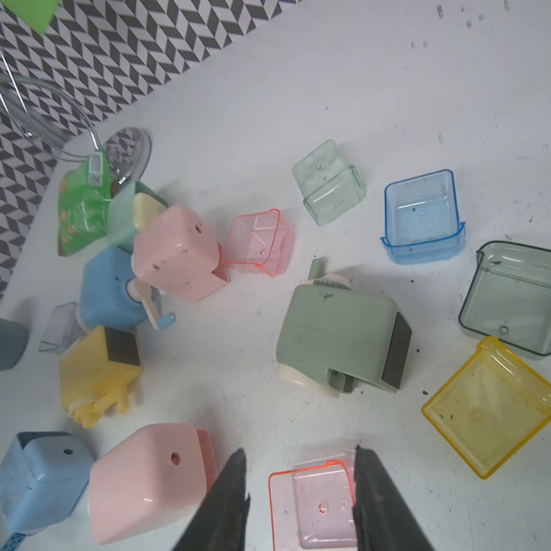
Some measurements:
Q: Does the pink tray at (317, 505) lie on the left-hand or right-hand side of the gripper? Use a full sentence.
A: The pink tray at (317, 505) is positioned to the gripper's right.
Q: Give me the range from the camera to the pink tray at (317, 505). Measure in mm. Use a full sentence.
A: From where the picture was taken, the pink tray at (317, 505) is about 209 mm away.
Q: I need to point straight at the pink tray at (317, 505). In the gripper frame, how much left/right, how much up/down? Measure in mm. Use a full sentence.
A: In the tool frame, pointing the fingers straight at the pink tray at (317, 505) calls for a shift of 22 mm to the right and 132 mm down.
